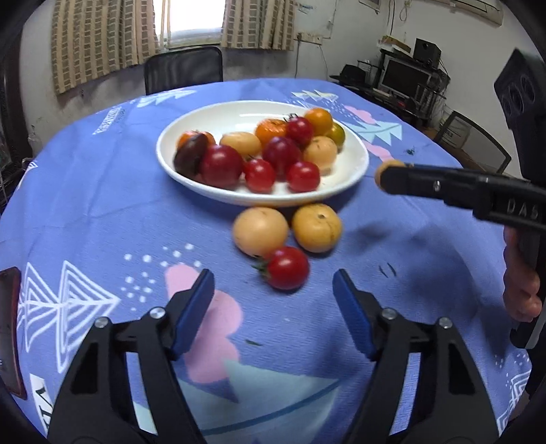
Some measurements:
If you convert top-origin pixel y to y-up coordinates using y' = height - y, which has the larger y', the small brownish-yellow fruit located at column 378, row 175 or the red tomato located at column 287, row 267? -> the small brownish-yellow fruit
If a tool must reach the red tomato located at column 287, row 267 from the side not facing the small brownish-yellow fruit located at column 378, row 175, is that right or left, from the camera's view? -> left
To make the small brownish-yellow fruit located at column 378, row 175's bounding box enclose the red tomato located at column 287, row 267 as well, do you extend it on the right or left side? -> left
